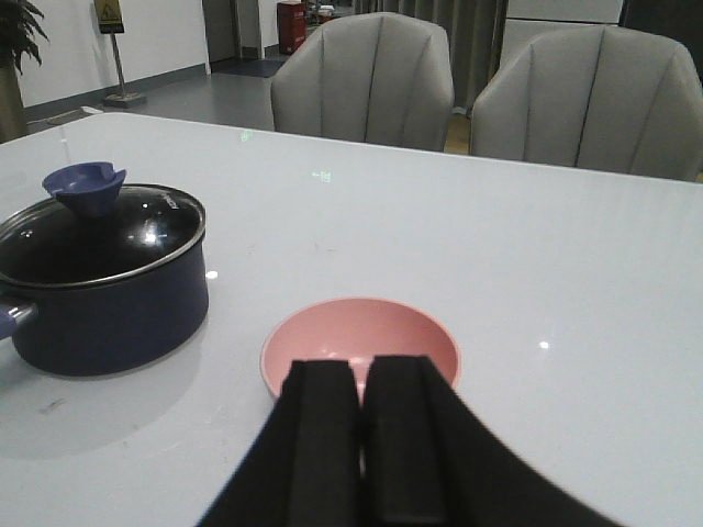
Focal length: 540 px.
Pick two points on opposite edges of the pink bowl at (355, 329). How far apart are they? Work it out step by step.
Real size: about 13.5 cm
Edge pixels: (264, 347), (457, 347)
Size in pixels = 457 - 264 = 193 px
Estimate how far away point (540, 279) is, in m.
0.569
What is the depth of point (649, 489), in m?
0.345
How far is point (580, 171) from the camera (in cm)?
85.2
